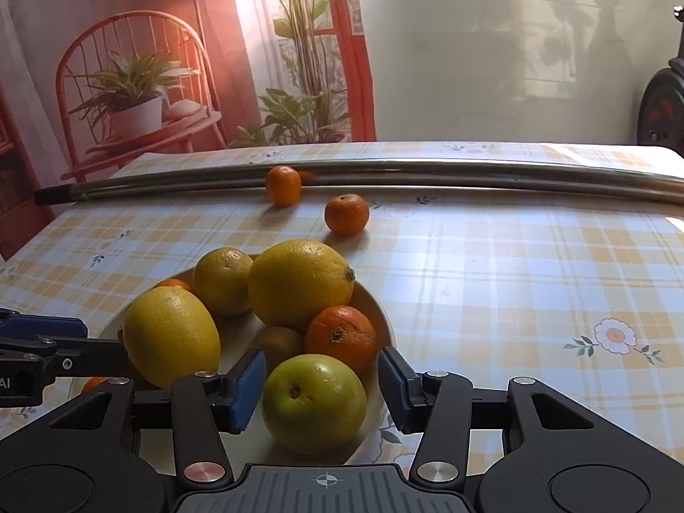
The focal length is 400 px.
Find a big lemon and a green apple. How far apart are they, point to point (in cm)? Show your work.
Big lemon: pixel (297, 278), depth ≈ 21.9 cm
Green apple: pixel (314, 398), depth ≈ 15.9 cm
Offset across the image ≈ 4.9 cm
Depth offset = 21.9 − 15.9 = 6.0 cm
Straight-line distance = √(offset across the image² + depth offset²) = √(4.9² + 6.0²) = 7.7 cm
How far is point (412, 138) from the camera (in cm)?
142.6
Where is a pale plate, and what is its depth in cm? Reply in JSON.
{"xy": [253, 446], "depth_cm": 18.6}
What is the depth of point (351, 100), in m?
1.17
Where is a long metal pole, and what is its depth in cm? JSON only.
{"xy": [462, 173], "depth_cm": 35.8}
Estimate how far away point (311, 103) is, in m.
1.12
